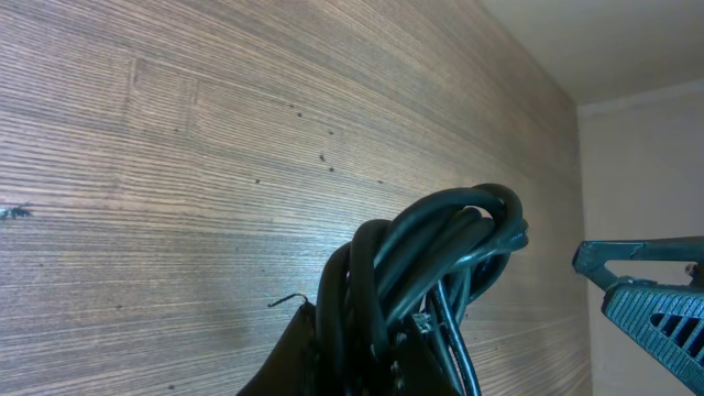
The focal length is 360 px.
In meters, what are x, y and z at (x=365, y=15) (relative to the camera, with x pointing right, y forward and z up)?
(0.013, 0.366, 0.189)

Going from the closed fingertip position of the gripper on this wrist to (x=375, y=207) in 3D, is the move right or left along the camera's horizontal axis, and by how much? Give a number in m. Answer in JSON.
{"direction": "right", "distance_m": 0.024}

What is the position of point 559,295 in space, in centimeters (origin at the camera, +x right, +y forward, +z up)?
(40.5, 69.4, -18.9)

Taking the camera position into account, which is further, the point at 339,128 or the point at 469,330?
the point at 469,330

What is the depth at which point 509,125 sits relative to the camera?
592 mm

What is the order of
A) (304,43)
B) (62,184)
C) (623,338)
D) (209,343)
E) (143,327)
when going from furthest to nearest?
(623,338) > (304,43) > (209,343) > (143,327) > (62,184)

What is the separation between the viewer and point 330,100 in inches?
12.71

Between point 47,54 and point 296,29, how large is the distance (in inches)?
6.93

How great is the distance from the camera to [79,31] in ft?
0.648

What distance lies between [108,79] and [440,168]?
342 mm

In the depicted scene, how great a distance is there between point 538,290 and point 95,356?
0.638 meters

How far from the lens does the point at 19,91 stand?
0.178 m

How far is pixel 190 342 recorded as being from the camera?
0.224 metres

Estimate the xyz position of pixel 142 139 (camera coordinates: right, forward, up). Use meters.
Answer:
(-0.127, 0.215, 0.036)

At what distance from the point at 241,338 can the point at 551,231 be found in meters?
0.646

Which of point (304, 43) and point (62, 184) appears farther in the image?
point (304, 43)

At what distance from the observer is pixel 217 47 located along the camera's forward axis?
0.252 metres

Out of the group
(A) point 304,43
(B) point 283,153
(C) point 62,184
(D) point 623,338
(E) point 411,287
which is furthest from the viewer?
(D) point 623,338

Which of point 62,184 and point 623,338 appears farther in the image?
point 623,338

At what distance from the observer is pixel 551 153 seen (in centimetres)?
73.0

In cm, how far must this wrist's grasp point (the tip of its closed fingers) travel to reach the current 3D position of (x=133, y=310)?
16.9

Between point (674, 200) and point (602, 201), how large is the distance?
0.419ft

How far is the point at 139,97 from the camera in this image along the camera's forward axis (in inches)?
8.47

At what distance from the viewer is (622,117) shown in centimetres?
82.6

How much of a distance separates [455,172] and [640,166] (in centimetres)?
60.4

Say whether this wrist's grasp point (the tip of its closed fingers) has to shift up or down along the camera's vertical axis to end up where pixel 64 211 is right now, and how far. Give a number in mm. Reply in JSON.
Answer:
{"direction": "up", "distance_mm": 27}

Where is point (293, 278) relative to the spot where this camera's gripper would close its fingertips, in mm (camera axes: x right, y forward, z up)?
(-46, 185, -29)
